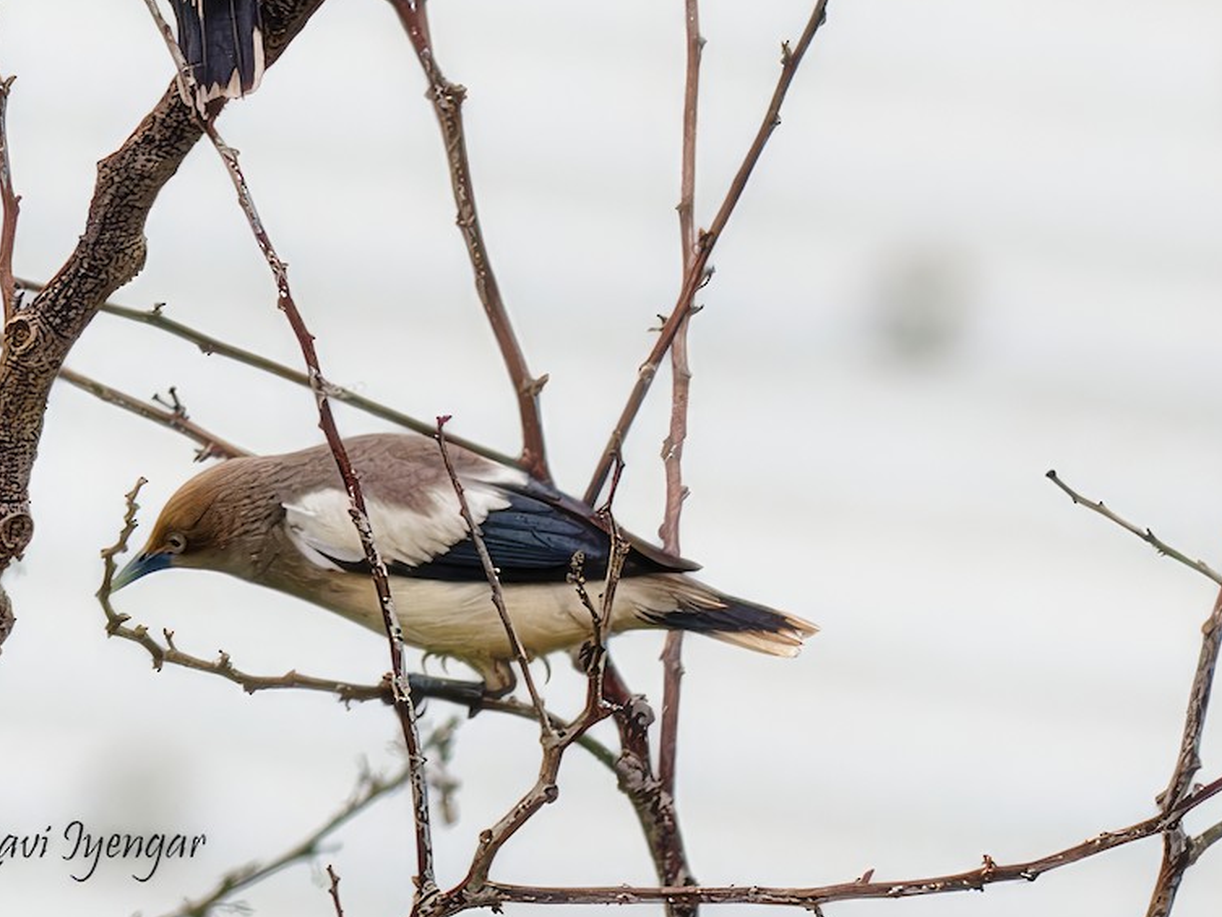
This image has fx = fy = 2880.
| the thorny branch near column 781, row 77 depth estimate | 27.7 inches |
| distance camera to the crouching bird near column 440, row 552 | 32.5 inches |
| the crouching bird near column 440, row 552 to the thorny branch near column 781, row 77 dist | 7.7 inches |
